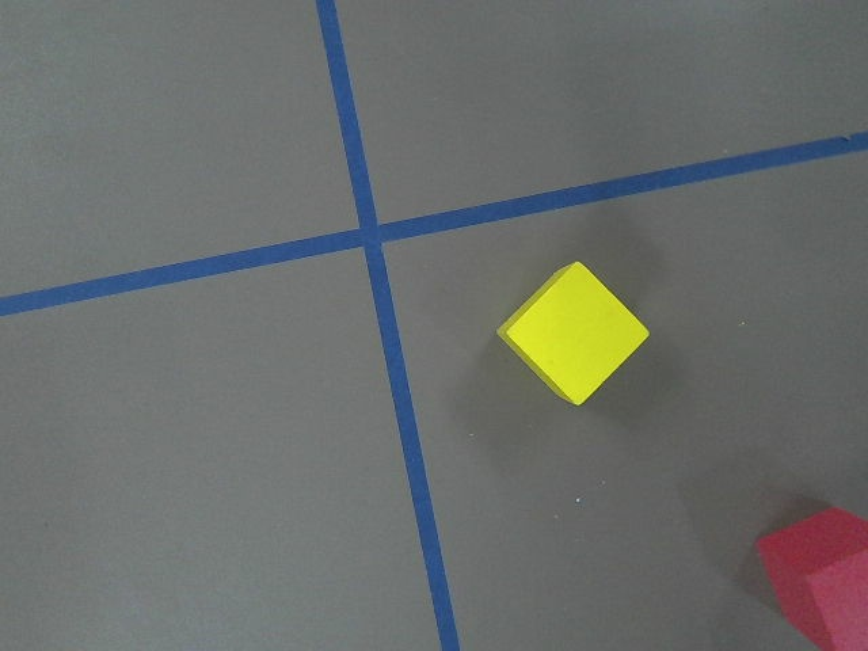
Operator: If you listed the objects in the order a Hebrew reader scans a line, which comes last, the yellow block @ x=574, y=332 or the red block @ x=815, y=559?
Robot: the yellow block
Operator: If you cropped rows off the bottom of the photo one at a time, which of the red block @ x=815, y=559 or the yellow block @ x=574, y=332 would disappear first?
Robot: the red block
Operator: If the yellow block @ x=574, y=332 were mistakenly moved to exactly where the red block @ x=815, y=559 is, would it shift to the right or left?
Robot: right
